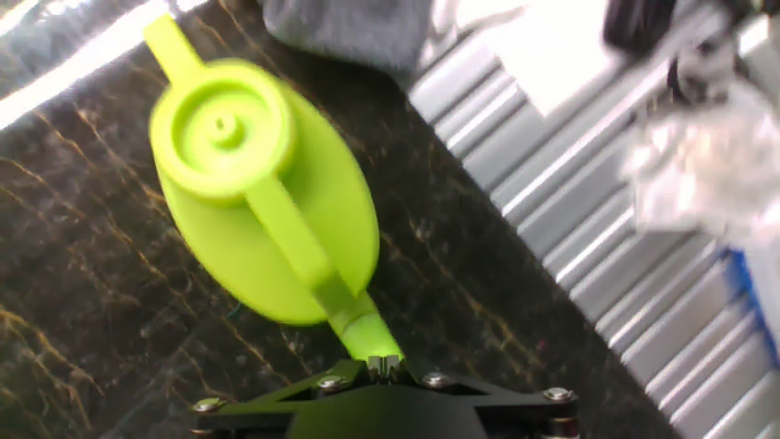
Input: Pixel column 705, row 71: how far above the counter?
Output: Roughly 0.063 m
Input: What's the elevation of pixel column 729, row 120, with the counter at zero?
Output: Roughly 0.037 m
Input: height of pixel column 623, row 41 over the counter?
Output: Roughly 0.017 m
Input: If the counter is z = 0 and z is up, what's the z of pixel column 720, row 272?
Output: Roughly 0.000 m
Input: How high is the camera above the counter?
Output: Roughly 0.483 m
